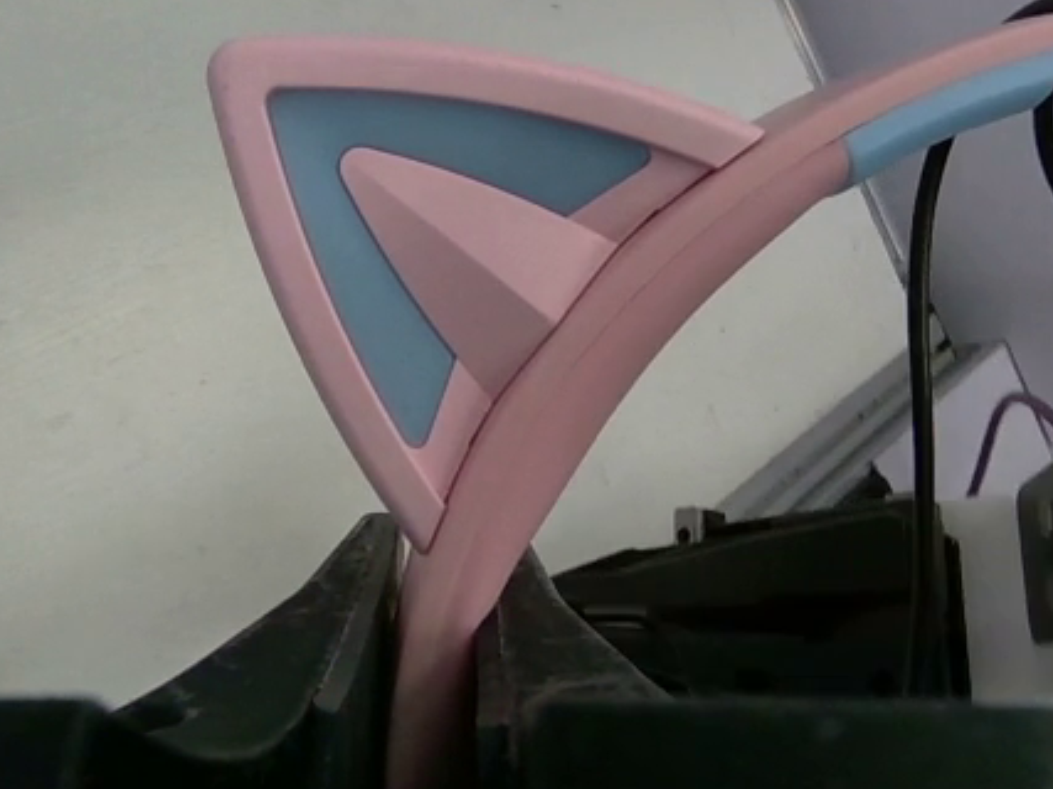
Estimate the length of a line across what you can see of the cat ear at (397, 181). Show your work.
True size ≈ 4.2 cm
Edge pixels: (230, 45), (560, 315)
Apparent size = √((560 − 230)² + (315 − 45)²) = 426 px
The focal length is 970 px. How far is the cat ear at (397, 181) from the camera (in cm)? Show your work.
Distance from the camera = focal length × true size / apparent size = 970 × 4.2 / 426 = 9.6 cm
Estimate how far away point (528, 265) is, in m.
0.10
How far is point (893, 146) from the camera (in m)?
0.10
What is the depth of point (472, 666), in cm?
10.3
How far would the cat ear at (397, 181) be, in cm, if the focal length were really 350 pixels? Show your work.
Distance from the camera = focal length × true size / apparent size = 350 × 4.2 / 426 = 3.5 cm
